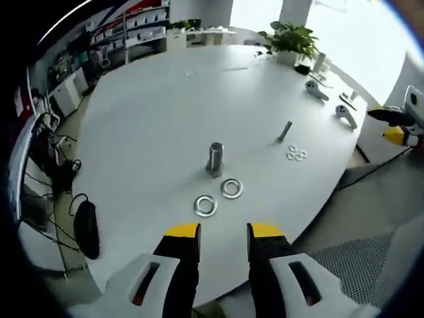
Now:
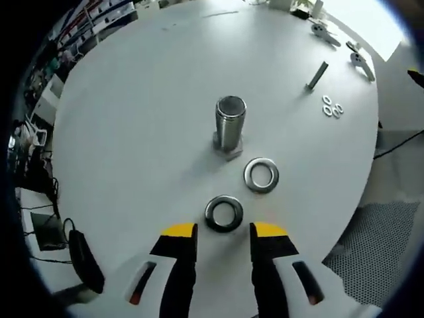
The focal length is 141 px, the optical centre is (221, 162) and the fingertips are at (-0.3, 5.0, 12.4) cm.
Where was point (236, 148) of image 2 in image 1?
[218, 170]
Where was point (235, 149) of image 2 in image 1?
[218, 171]
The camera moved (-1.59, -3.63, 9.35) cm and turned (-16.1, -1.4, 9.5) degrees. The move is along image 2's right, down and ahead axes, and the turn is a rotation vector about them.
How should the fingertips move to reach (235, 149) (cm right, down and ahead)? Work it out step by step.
Same point in image 1: (218, 171)
Lens distortion: too large to triangulate
Depth ≈ 13.5 cm
Right of the camera = (x - centre x) × depth / focal length = (235 - 221) × 13.5 / 141 = 1.3 cm
Down from the camera = (y - centre y) × depth / focal length = (149 - 162) × 13.5 / 141 = -1.2 cm
From the fingertips = (right, down, depth) - fingertips = (1.3, -1.2, 13.5) - (-0.3, 5.0, 12.4) = (1.6, -6.2, 1.1) cm
Between the fingers? no
